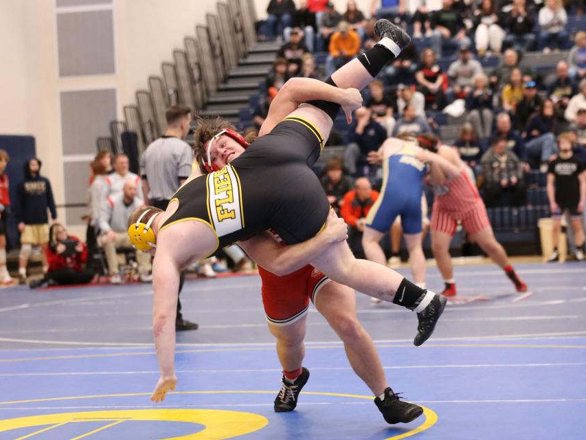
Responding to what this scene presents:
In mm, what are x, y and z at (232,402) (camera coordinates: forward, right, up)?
(5190, -312, -941)

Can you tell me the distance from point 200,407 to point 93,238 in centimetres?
949

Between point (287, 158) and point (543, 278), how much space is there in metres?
7.80

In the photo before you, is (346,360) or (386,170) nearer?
(346,360)

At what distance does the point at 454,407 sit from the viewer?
476 centimetres

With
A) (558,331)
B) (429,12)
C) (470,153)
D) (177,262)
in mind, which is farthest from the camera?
(429,12)

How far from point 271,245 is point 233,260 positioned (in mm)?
10714

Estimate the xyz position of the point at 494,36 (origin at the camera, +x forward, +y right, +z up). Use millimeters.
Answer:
(18967, 3790, 3460)

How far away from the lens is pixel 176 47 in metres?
21.0

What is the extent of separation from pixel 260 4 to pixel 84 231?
8214mm

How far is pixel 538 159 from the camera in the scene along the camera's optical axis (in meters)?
15.8

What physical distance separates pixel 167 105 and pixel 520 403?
624 inches

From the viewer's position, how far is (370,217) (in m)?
9.42

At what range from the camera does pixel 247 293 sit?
11.4 m

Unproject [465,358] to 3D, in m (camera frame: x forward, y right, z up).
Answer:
(6.25, 1.07, -0.86)

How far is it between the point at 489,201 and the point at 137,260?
5245 mm

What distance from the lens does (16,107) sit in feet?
60.8

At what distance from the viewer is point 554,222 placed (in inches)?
550

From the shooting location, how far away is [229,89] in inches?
849

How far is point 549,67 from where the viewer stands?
18174 millimetres

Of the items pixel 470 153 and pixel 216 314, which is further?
pixel 470 153

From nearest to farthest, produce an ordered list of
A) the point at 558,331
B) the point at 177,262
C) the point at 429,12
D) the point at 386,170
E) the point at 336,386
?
the point at 177,262, the point at 336,386, the point at 558,331, the point at 386,170, the point at 429,12

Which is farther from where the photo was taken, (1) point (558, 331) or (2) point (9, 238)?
(2) point (9, 238)
